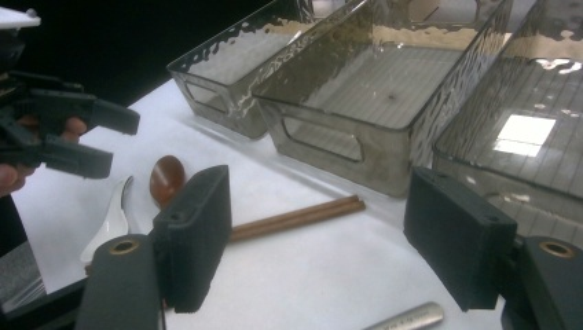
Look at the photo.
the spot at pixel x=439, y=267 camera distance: 0.083 meters
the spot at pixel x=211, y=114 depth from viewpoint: 0.394 meters
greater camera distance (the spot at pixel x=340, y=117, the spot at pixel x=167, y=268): the spot at pixel x=340, y=117
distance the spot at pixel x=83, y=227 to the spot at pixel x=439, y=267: 0.367 meters
